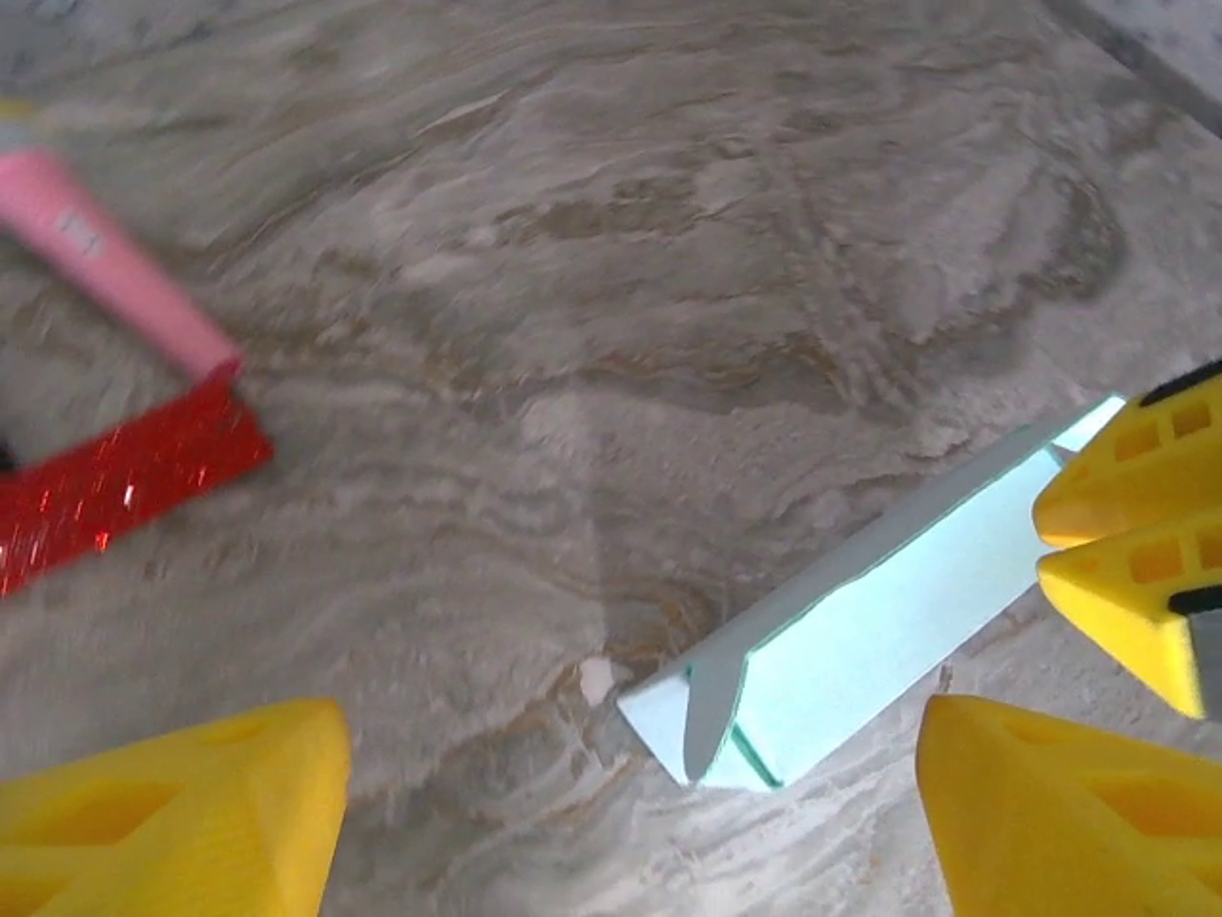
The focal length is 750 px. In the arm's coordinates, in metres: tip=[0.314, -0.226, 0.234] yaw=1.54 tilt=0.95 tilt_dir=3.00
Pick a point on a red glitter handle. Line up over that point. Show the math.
Red glitter handle: at (69, 505)
Where the gripper would land: (549, 823)
Gap right in the image: about -0.183 m
Gap up in the image: about 0.101 m
Image right, in the arm's axes = (cos(yaw), sin(yaw)) = (cos(1.54), sin(1.54)) = (0.031, 1.000)
Image up, in the arm's axes = (-sin(yaw), cos(yaw)) = (-1.000, 0.031)
Move = gap right * image right + gap up * image up = -0.183 * (0.031, 1.000) + 0.101 * (-1.000, 0.031) = (-0.107, -0.180) m
Goal = tip + move = (0.314, -0.226) + (-0.107, -0.180) = (0.207, -0.406) m
Distance to move = sqrt((-0.107)^2 + (-0.180)^2) = 0.209 m
Lined up already (within 0.02 m)? 0.209 >= 0.02, so no
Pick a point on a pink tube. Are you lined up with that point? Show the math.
Pink tube: at (48, 211)
Where the gripper would land: (549, 823)
Gap right in the image: about -0.231 m
Gap up in the image: about 0.235 m
Image right, in the arm's axes = (cos(yaw), sin(yaw)) = (cos(1.54), sin(1.54)) = (0.031, 1.000)
Image up, in the arm's axes = (-sin(yaw), cos(yaw)) = (-1.000, 0.031)
Move = gap right * image right + gap up * image up = -0.231 * (0.031, 1.000) + 0.235 * (-1.000, 0.031) = (-0.242, -0.224) m
Goal = tip + move = (0.314, -0.226) + (-0.242, -0.224) = (0.072, -0.450) m
Distance to move = sqrt((-0.242)^2 + (-0.224)^2) = 0.330 m
Lined up (within 0.02 m)? 0.330 >= 0.02, so no
